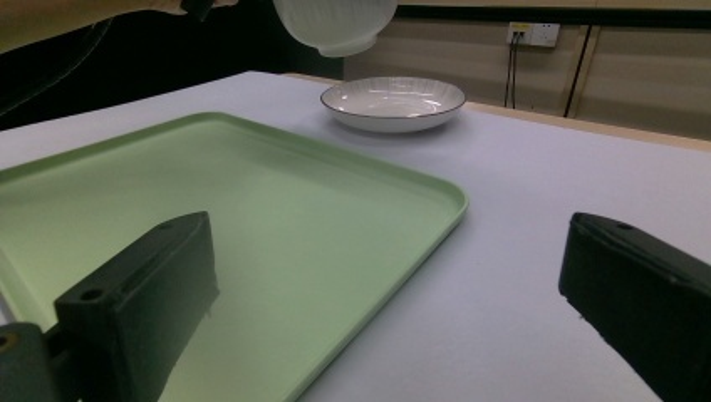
Q: Need the closer of the spot at x=683, y=99 and the spot at x=658, y=148 to the camera. Format: JSON
A: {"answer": "spot at x=658, y=148"}
Q: The spot at x=356, y=307 and the plate seen at x=391, y=103: which of them is farther from the lens? Format: JSON
A: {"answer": "plate seen at x=391, y=103"}
Q: Compute the depth of the spot at x=455, y=332 in camera coordinates. (in metres) No need to be exact. Format: JSON
A: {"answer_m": 0.19}
Q: Is the bowl seen at x=336, y=20 nearer than 0.1 metres to the camera or not? Format: JSON
A: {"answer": false}
